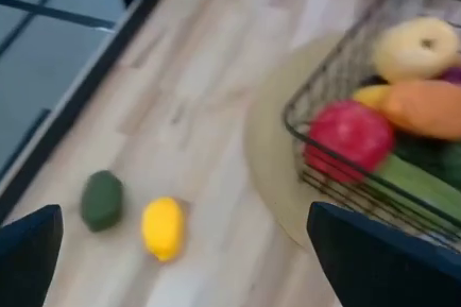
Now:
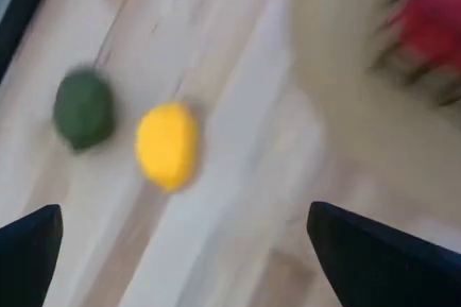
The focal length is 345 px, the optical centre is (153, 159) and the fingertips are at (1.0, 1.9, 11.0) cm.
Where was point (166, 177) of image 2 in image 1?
[160, 249]
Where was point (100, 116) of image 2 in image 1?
[115, 205]
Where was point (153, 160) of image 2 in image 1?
[153, 235]
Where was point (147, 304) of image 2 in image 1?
out of view
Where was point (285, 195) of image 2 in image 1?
[247, 268]
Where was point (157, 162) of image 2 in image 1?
[156, 236]
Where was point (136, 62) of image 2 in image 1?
[140, 171]
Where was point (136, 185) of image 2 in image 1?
[137, 259]
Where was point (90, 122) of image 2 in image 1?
[108, 209]
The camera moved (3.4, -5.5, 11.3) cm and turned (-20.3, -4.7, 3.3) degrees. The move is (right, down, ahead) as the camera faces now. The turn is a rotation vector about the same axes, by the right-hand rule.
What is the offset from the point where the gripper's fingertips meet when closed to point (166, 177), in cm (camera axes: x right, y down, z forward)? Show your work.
Match in image 1: (160, 249)
Lens distortion: small
Corrected for the turn = (160, 249) rotated by (20.3, 4.7, -3.3) degrees = (190, 123)
Parallax in y = 123 - 177 = -54 px
Pixels from centre = 123 - 159 = -36 px
Depth = (focal length * move down - pixels from centre * move ahead) / parallax = (345 * (-5.5) - (-36) * 11.3) / (-54) = (-1897.5 - (-406.8)) / (-54) = -1490.7 / (-54) = 27.6 cm
Right of the camera = (x - centre x) * depth / focal length = (166 - 153) * 27.6 / 345 = 1.0 cm
Down from the camera = (y - centre y) * depth / focal length = (177 - 159) * 27.6 / 345 = 1.4 cm
Offset = (right, down, depth) - fingertips = (1.0, 1.4, 27.6) - (1.0, 1.9, 11.0) = (0.0, -0.5, 16.6) cm
Would closing now pinch that exact spot? no
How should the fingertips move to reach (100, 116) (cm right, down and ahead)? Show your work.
Match in image 1: (115, 205)
Lens distortion: small
Corrected for the turn = (115, 205) rotated by (20.3, 4.7, -3.3) degrees = (143, 83)
Parallax in x = 143 - 100 = 43 px
Pixels from centre = 143 - 153 = -10 px
Depth = (focal length * move right - pixels from centre * move ahead) / parallax = (345 * 3.4 - (-10) * 11.3) / 43 = (1173 - (-113)) / 43 = 1286 / 43 = 29.9 cm
Right of the camera = (x - centre x) * depth / focal length = (100 - 153) * 29.9 / 345 = -4.6 cm
Down from the camera = (y - centre y) * depth / focal length = (116 - 159) * 29.9 / 345 = -3.7 cm
Offset = (right, down, depth) - fingertips = (-4.6, -3.7, 29.9) - (1.0, 1.9, 11.0) = (-5.6, -5.6, 18.9) cm
Would closing now pinch that exact spot? no
